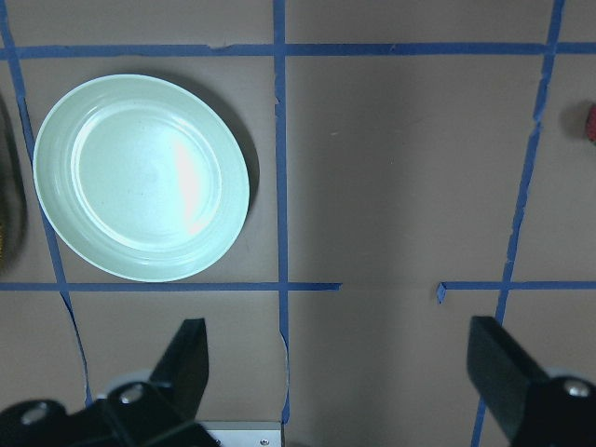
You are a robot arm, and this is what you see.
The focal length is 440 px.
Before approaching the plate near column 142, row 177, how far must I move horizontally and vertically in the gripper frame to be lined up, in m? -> left: 0.174 m, up: 0.027 m
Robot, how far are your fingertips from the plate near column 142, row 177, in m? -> 0.318 m
